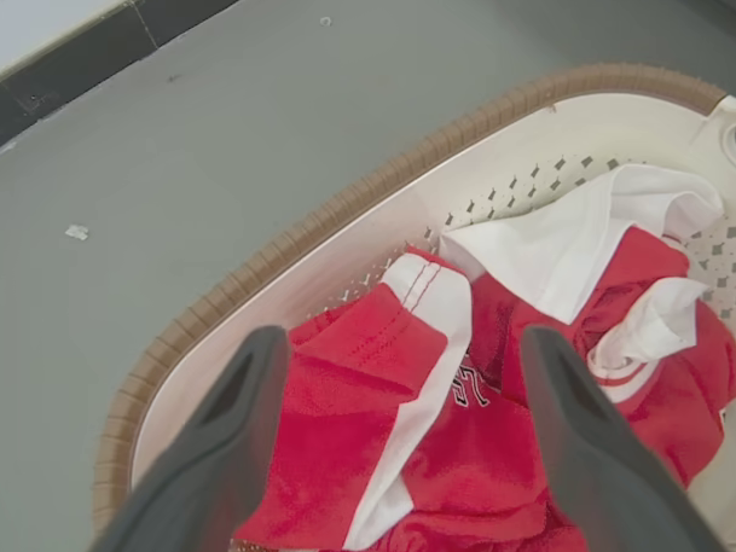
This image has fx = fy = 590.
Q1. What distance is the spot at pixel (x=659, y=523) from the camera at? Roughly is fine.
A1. About 6 centimeters.

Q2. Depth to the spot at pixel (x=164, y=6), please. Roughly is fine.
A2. About 48 centimeters.

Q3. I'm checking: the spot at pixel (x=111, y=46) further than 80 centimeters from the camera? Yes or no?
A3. No.

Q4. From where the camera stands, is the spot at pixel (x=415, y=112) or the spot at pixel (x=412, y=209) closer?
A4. The spot at pixel (x=412, y=209).

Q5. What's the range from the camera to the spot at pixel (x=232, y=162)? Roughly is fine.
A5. About 44 centimeters.

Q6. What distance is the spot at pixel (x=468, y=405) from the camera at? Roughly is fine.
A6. About 28 centimeters.

